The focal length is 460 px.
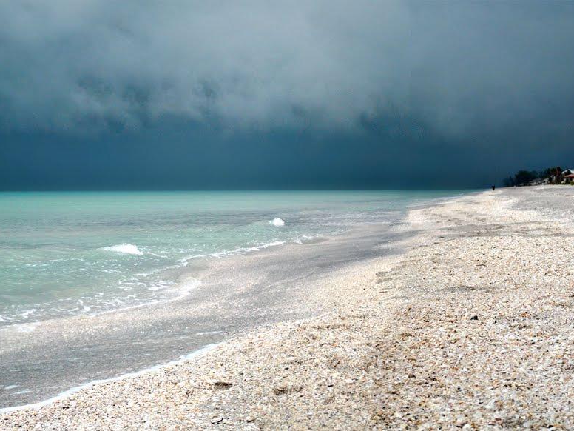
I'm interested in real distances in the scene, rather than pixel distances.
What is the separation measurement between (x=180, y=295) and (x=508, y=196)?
58.5m

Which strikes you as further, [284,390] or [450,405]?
[284,390]

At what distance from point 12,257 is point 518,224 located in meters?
22.5

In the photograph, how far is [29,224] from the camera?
129 feet

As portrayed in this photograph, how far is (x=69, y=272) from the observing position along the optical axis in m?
15.4

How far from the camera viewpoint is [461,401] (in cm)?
407

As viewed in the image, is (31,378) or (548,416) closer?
(548,416)

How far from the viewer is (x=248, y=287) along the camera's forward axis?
12.0 metres

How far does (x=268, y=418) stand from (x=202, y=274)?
10668 mm

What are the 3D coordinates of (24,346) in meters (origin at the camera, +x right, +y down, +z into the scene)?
(-4.54, 2.26, 7.97)

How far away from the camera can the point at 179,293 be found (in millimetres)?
11862

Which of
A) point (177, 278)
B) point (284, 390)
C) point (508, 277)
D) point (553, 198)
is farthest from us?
point (553, 198)

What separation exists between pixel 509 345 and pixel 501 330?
594mm

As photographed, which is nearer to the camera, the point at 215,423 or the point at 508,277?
the point at 215,423

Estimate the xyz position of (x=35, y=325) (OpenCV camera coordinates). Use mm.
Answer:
(-5057, 2216, 9301)

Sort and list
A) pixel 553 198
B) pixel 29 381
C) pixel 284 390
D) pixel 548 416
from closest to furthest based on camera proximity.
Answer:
pixel 548 416, pixel 284 390, pixel 29 381, pixel 553 198

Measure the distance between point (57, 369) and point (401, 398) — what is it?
5050 millimetres

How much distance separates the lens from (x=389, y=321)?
7001 millimetres

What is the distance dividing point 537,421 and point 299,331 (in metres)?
3.94

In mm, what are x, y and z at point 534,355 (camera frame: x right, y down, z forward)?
(2664, 1510, 4891)

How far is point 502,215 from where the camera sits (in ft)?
91.9

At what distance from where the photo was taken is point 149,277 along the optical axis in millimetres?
14361

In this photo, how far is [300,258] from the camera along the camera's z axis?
16.7 metres
